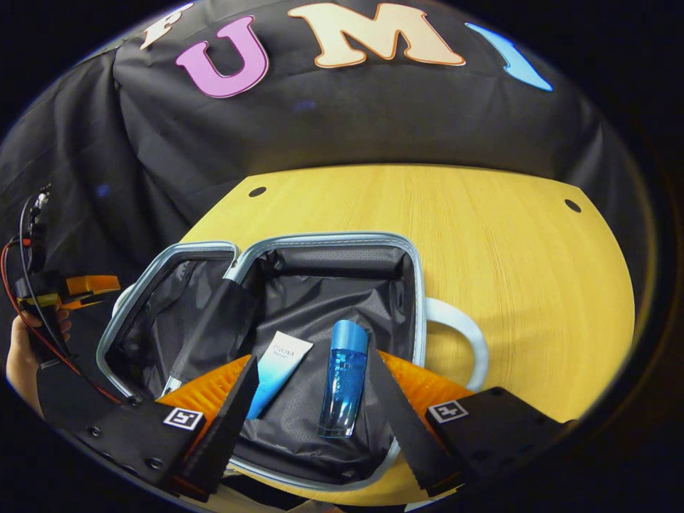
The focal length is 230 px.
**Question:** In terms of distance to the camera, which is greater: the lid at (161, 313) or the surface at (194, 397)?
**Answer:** the lid at (161, 313)

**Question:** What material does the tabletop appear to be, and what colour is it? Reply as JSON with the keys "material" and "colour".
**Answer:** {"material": "wood", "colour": "light yellow-brown"}

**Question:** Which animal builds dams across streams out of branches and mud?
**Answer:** The beaver builds dams out of branches and mud.

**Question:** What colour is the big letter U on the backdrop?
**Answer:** The letter U is purple.

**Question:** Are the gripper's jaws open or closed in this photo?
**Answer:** The gripper's jaws are open.

